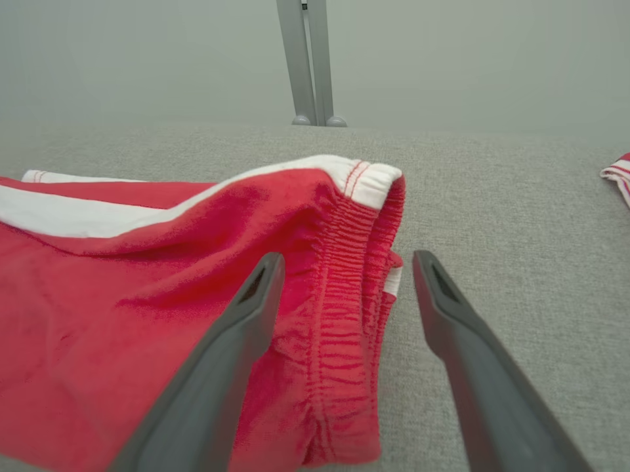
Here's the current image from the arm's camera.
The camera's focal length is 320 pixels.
So how far is the elastic waistband @ column 348, row 288 from the point at column 478, row 370?
A. 2.3 inches
B. 4.5 inches
Answer: A.
how far between the point at column 493, row 398 and the point at column 183, row 78
A. 17.4 inches
B. 29.0 inches
Answer: B.
Tell me the distance between the camera and the elastic waistband @ column 348, row 288.
A. 1.1 inches
B. 4.7 inches
C. 9.8 inches
D. 2.2 inches
Answer: B.
Any idea how far the point at column 221, row 113 is from the point at column 216, row 29?
A. 6.3 inches
B. 1.7 inches
C. 3.2 inches
D. 12.0 inches
Answer: A.
How much extra distance from the camera does the point at column 221, row 113 have compared with the point at column 216, row 29?
A. 0.9 inches
B. 2.7 inches
C. 4.7 inches
D. 1.6 inches
Answer: C.
How much distance separates the camera from the point at column 478, row 370?
A. 1.3 inches
B. 2.6 inches
Answer: B.
Say whether the point at column 342, row 179 is located less than 2 inches from the camera that shot this.
A. No
B. Yes
Answer: A.
Work out how far the point at column 4, row 198 is from the point at column 342, row 179.
A. 20.8 inches
B. 9.7 inches
Answer: B.
